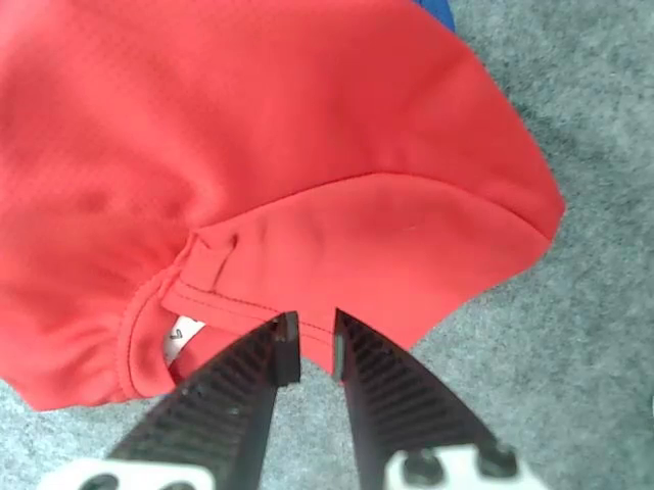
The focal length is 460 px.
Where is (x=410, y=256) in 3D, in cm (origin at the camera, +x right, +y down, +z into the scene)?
(3.0, 0.4, 16.6)

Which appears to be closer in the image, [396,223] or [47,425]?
[396,223]

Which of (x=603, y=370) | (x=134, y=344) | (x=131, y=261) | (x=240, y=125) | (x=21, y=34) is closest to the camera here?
(x=21, y=34)

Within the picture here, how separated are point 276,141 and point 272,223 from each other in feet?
0.08

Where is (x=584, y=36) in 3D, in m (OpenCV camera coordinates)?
(0.090, -0.073, 0.161)

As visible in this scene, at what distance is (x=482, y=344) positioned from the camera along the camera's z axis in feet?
0.64

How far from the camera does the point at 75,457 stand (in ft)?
0.70

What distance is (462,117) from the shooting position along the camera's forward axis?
14.5cm

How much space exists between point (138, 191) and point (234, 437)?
0.06 meters

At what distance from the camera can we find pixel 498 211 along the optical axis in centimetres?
16.0

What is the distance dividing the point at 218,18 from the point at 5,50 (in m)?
0.04

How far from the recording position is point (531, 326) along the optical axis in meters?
0.19

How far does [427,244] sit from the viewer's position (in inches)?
6.46

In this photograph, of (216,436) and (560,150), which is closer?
(216,436)

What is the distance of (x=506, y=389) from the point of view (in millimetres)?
201

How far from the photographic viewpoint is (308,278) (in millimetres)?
158

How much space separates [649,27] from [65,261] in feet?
0.66
